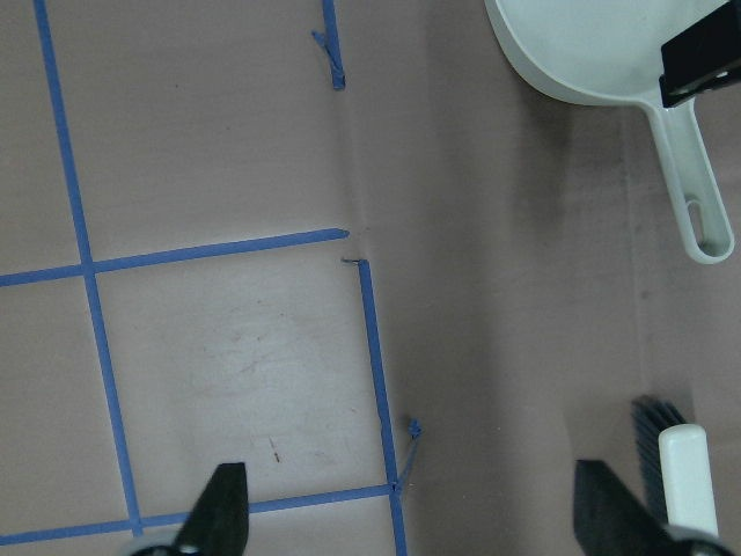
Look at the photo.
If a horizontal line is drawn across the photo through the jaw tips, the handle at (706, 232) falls above it.
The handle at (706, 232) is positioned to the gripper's right.
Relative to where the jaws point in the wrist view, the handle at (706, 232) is 66 millimetres up.
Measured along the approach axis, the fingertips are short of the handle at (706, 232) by 241 millimetres.
